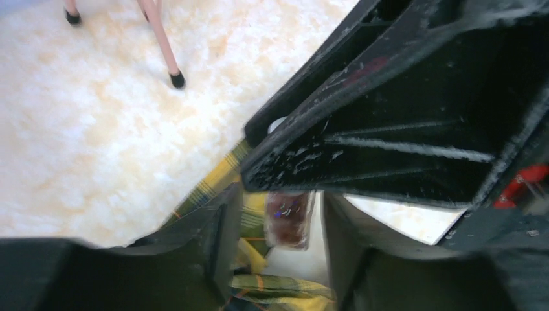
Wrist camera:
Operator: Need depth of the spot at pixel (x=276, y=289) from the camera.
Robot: Roughly 27.1 cm.
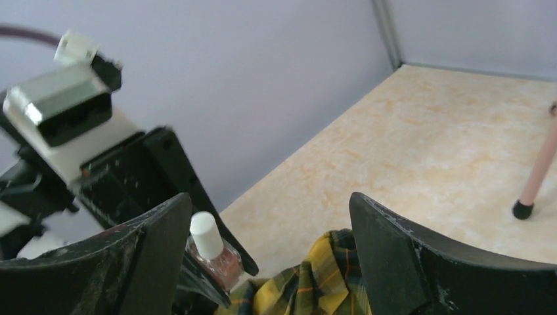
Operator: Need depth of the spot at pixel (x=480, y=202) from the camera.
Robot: Roughly 42.3 cm.
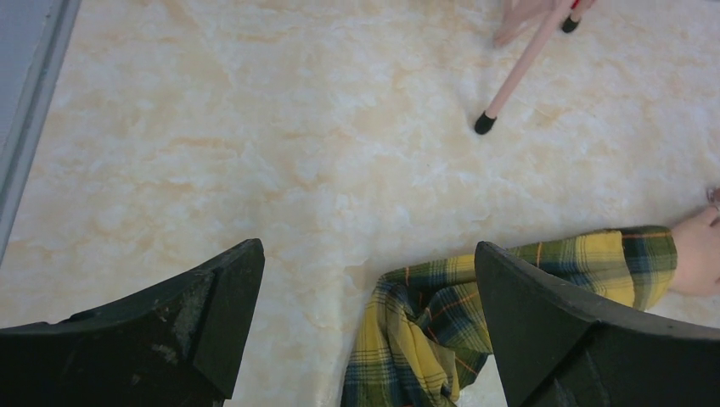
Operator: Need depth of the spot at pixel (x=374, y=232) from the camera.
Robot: Roughly 38.4 cm.
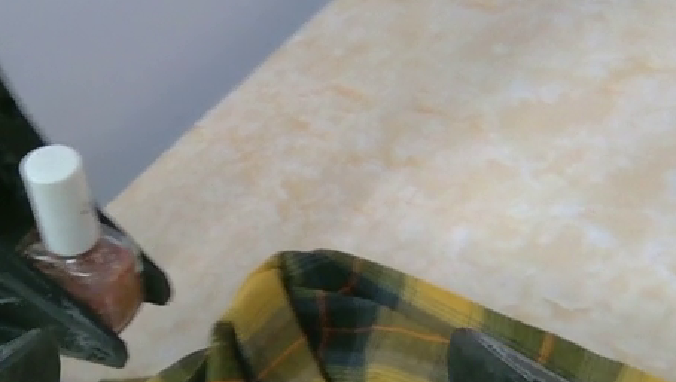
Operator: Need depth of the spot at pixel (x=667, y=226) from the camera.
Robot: Roughly 40.3 cm.
